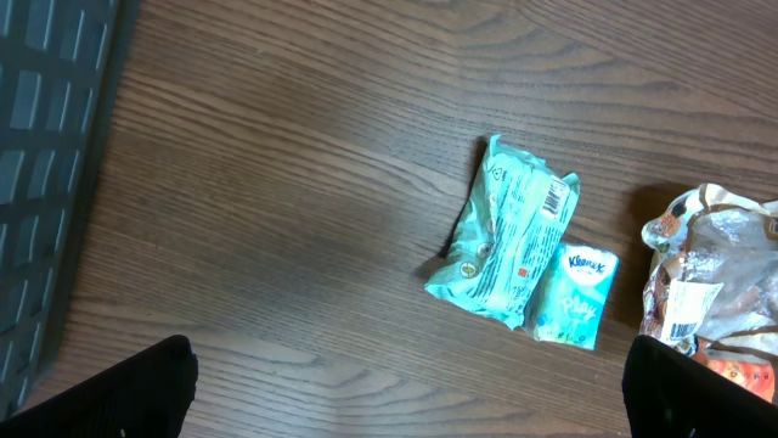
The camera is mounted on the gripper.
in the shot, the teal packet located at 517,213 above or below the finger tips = above
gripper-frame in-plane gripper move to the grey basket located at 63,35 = left by 15.6 centimeters / up by 6.9 centimeters
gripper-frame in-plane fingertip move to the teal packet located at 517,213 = right by 8.8 centimeters / down by 4.4 centimeters
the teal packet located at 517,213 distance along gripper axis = 17.7 centimeters
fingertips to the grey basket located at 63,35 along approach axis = 13.6 centimeters
